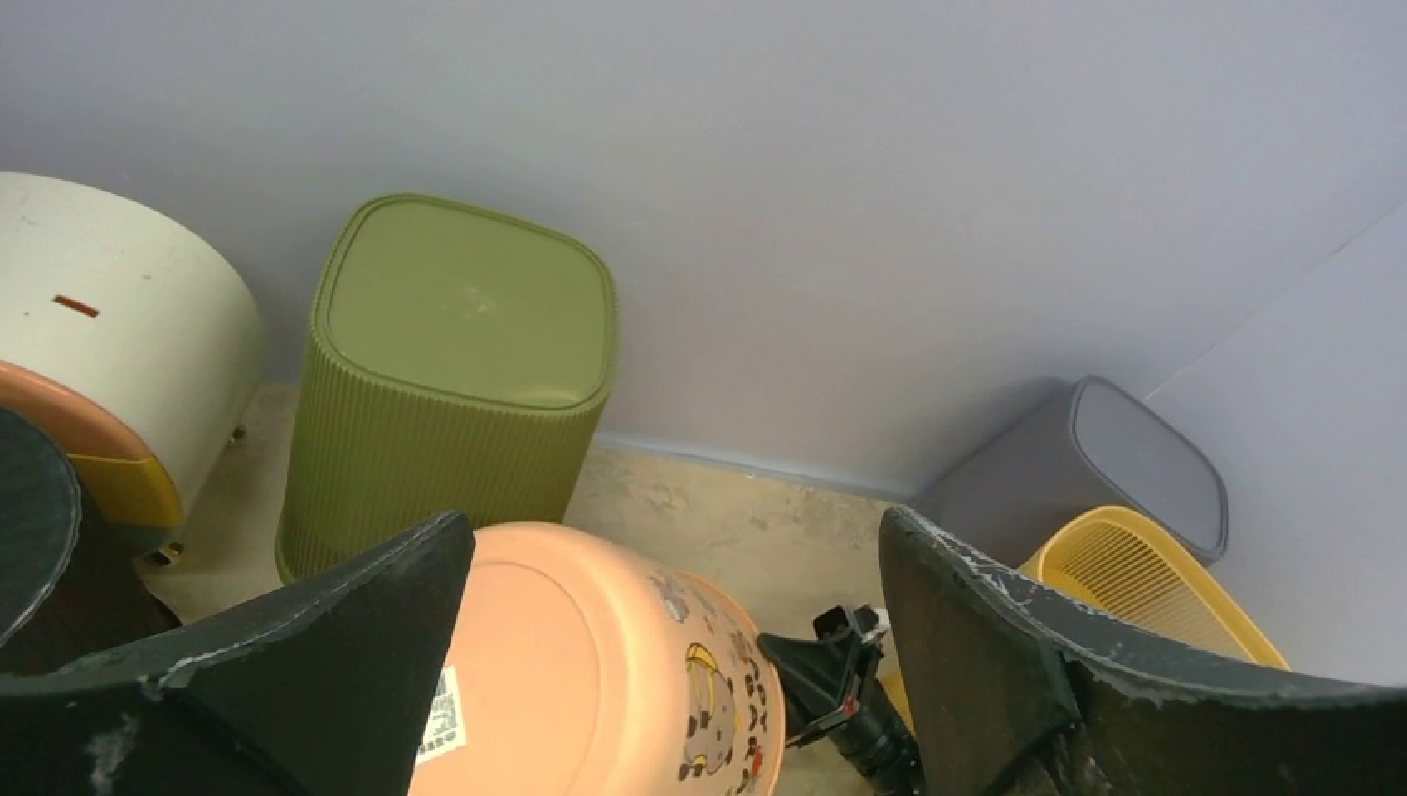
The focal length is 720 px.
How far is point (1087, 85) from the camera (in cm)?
57.4
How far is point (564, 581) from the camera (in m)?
0.386
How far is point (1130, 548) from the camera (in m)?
0.686
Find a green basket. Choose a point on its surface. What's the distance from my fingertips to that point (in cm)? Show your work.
Where the fingertips would meet: pixel (677, 521), depth ≈ 14.8 cm
Green basket: pixel (462, 340), depth ≈ 47.2 cm
Ahead = object depth − fingertip depth = 47.2 − 14.8 = 32.4 cm
Right of the fingertips ≈ -15.9 cm
Down from the fingertips ≈ -6.7 cm
Straight-line distance = √(ahead² + right² + down²) = √(32.4² + (-15.9)² + (-6.7)²) = 36.7 cm
